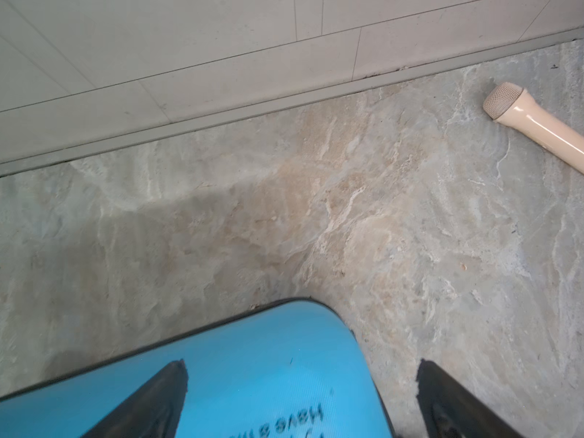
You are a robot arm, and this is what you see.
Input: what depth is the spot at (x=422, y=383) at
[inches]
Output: 3.3 in
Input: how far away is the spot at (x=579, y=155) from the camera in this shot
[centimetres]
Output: 34.6 cm
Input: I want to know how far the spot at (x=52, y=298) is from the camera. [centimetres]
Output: 37.2 cm
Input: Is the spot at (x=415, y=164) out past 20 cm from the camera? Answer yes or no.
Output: Yes
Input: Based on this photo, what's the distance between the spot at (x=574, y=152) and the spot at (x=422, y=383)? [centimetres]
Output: 47.5 cm
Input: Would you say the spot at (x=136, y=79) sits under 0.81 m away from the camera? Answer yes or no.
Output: Yes
